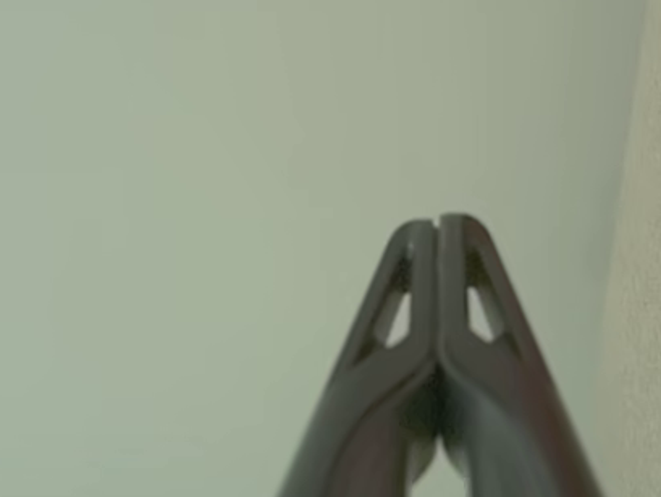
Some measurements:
Q1. Is pixel (653, 353) less than 0.6 m from the camera?
Options: No | Yes
A1. Yes

Q2. how far is pixel (653, 353) from pixel (60, 133) in real life
Options: 0.199 m | 0.337 m | 0.117 m | 0.571 m
A2. 0.571 m

Q3. Give me the range from the camera to pixel (199, 373).
Options: 0.940 m | 2.058 m | 1.391 m | 0.635 m
A3. 0.940 m

Q4. Tell me if pixel (409, 93) is beyond 0.43 m from the camera.
Options: No | Yes
A4. Yes

Q5. Using depth, how far is pixel (199, 373) from pixel (112, 178)?
Options: 0.262 m | 0.147 m
A5. 0.262 m

Q6. Report the depth value at pixel (112, 178).
Options: 1.379 m | 0.452 m | 0.790 m | 0.259 m
A6. 0.790 m

Q7. Guess how far pixel (456, 96) is from the lens.
Options: 0.730 m | 1.024 m
A7. 0.730 m

